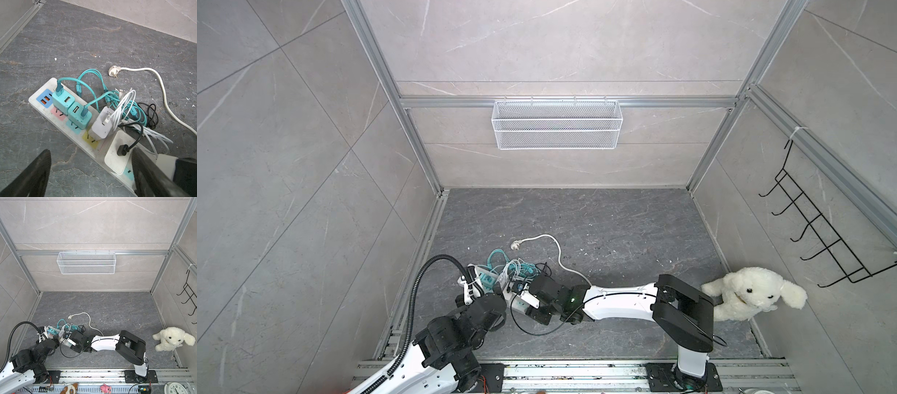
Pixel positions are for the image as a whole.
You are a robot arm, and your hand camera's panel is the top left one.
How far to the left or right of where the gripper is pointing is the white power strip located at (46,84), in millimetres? It's 106 mm left.
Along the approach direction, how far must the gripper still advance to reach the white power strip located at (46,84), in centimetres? 18.4 cm more.
